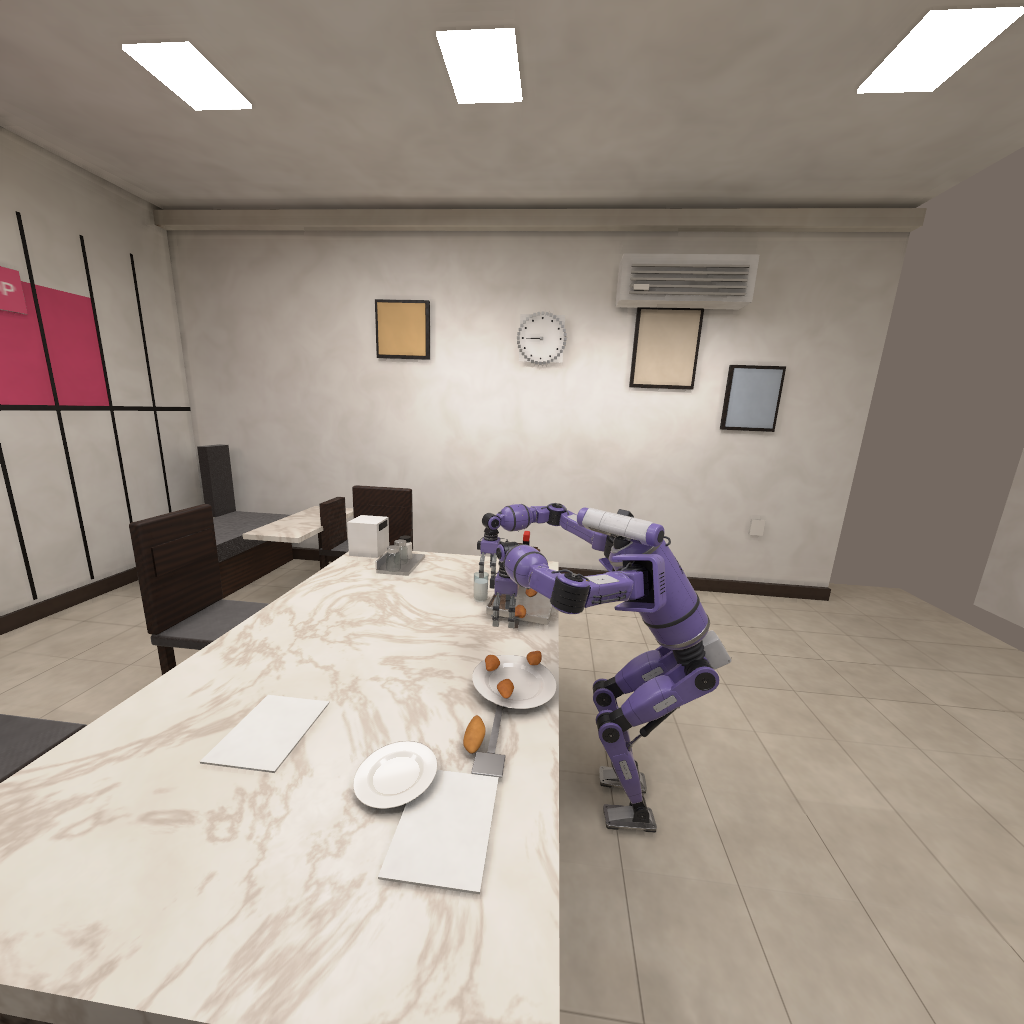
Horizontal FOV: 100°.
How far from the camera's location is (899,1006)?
125.4 cm

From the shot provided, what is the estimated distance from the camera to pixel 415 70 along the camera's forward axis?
2.192 meters

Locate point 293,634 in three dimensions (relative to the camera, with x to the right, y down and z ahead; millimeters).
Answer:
(-862, 484, 1674)

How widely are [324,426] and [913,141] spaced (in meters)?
4.853

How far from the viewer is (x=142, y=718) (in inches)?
47.54

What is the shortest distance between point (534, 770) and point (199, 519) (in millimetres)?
2239

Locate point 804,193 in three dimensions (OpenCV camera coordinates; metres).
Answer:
(2.217, -2.414, 3.215)

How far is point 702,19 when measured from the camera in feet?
6.054

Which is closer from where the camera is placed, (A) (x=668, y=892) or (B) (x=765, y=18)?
(A) (x=668, y=892)

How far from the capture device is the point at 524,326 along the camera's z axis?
3804mm

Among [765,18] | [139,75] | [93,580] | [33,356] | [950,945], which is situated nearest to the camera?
[950,945]

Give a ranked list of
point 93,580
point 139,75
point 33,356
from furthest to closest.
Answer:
point 93,580 > point 33,356 > point 139,75

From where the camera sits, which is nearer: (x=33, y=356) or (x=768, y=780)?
(x=768, y=780)

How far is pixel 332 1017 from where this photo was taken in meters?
0.636

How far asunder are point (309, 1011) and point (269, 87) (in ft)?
12.143

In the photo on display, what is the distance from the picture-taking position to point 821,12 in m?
1.791

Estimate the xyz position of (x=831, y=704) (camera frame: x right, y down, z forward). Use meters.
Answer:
(1.949, 1.174, 2.588)

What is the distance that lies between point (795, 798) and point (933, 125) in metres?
3.732

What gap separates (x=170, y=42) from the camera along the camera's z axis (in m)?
2.082

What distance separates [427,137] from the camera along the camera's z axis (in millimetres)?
2734

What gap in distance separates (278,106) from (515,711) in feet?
11.557

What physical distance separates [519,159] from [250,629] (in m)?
3.344
